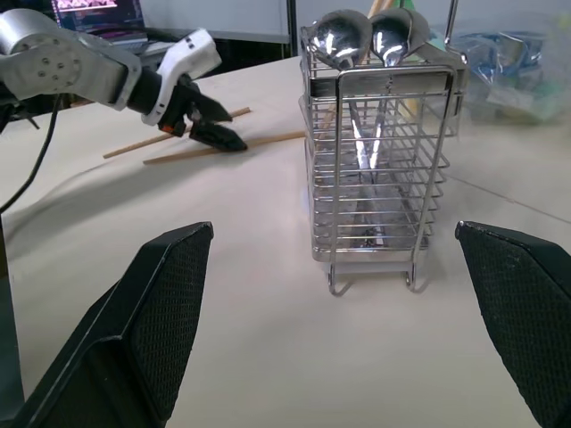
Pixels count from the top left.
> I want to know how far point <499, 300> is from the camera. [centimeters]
The camera is 8 centimeters from point <499, 300>.
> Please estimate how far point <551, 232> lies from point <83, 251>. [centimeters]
Best guess: 40 centimeters.
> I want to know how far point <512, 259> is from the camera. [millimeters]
Around 76 millimeters.
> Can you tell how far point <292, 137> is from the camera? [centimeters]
Looks like 48 centimeters.
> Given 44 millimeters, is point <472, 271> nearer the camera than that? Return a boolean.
false
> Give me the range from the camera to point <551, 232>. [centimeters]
It's 28 centimeters away.
